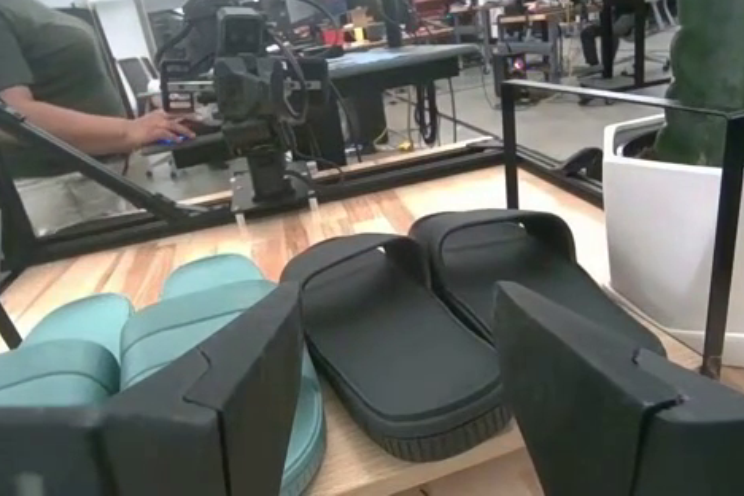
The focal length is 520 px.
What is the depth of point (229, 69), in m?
0.554
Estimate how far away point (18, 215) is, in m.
0.683
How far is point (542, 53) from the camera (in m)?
4.719
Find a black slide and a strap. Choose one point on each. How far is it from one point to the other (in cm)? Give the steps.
Black slide: at (406, 363), depth ≈ 24.9 cm
Strap: at (333, 251), depth ≈ 34.3 cm
Offset across the image ≈ 6.1 cm
Depth offset = 34.3 - 24.9 = 9.4 cm
Total distance = √(offset across the image² + depth offset²) = √(6.1² + 9.4²) = 11.2 cm
